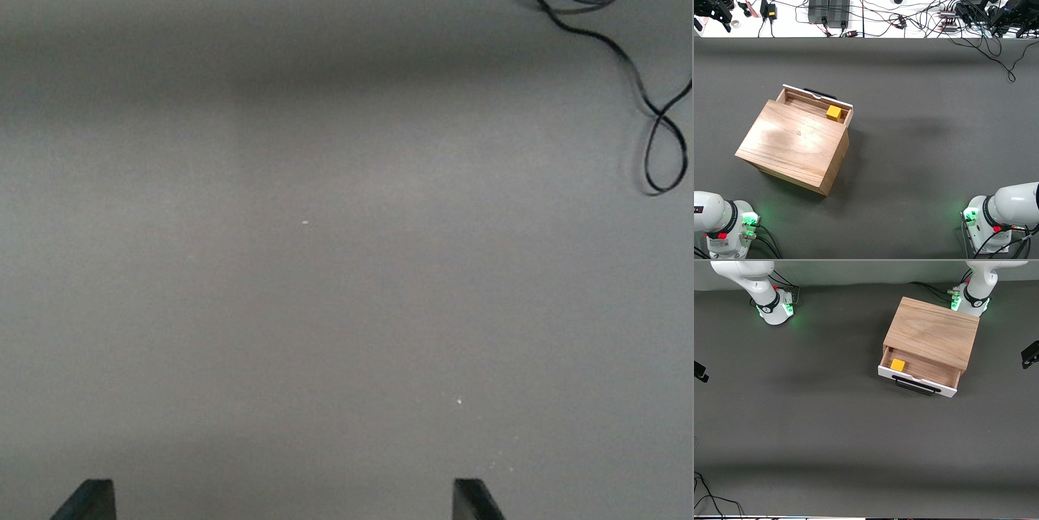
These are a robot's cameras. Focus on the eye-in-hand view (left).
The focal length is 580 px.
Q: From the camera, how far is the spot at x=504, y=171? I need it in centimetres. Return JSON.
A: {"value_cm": 56.3}
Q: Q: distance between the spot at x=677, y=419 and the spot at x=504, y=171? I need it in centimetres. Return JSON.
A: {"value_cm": 29.2}
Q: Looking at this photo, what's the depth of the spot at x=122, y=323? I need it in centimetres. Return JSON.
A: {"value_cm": 56.0}
